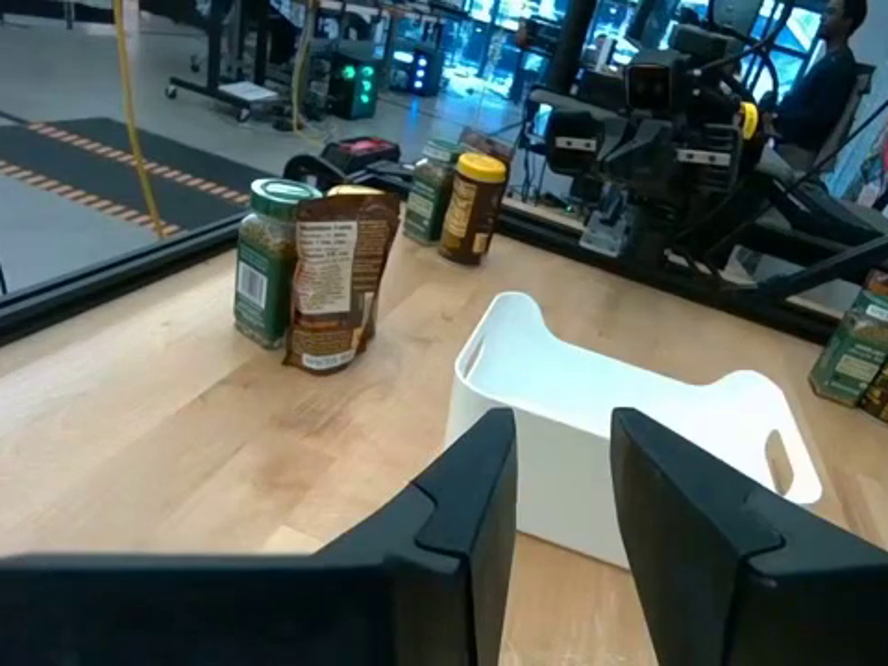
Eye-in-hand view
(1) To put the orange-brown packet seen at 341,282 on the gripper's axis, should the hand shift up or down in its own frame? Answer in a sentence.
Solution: You'd move down.
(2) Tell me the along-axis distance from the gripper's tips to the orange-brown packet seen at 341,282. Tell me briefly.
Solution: Approximately 281 millimetres.
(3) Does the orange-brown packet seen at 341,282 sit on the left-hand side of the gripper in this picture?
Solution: yes
